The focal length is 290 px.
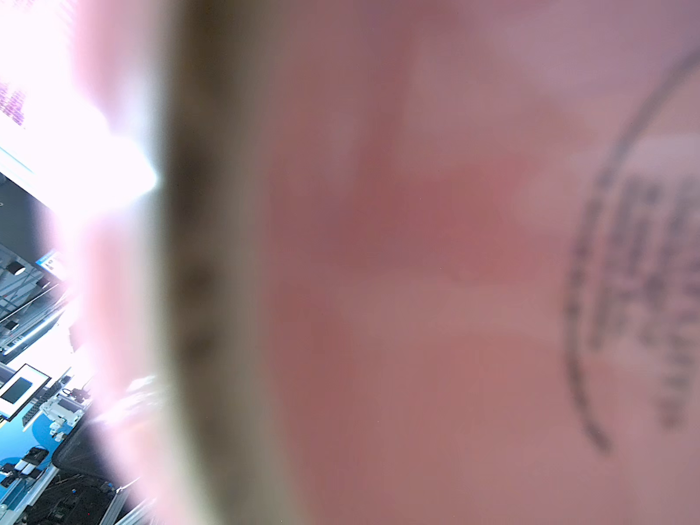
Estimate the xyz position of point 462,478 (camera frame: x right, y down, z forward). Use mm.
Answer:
(25, 45, 66)

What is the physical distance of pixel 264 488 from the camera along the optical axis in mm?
89

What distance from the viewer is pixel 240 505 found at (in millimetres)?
69

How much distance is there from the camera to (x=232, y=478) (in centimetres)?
6.6

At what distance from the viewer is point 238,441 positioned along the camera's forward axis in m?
0.10

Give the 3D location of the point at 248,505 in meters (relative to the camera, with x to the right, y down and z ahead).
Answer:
(-0.028, 0.062, 0.080)

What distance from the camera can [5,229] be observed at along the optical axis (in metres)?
0.64

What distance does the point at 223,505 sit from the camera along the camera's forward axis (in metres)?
0.06

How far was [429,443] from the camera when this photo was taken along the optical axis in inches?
3.55

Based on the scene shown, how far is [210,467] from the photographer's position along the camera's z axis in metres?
0.10

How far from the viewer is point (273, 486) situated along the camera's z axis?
92 mm
